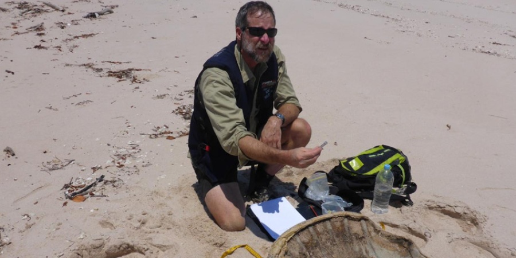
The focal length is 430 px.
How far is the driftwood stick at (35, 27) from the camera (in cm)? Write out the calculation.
Edge pixels: (26, 28), (44, 28)
Physical size ≈ 35.7 cm
Apparent size = 44 − 26 = 18 px
Depth = focal length × physical size / apparent size = 430 × 35.7 / 18 = 852.8 cm
